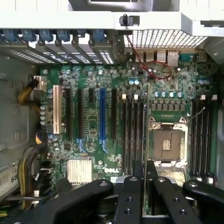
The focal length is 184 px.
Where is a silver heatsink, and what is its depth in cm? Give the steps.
Pixel: (80, 170)
Edges: (79, 158), (79, 184)
Span in pixels = 184 - 158 = 26 px
Physical span ~ 4.7 cm
Depth = focal length * physical span / span in pixels = 184 * 4.7 / 26 = 33.3 cm
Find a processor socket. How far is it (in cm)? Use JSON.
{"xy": [166, 145], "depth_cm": 33.5}
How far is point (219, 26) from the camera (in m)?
0.20
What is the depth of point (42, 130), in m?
0.32
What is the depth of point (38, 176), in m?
0.32
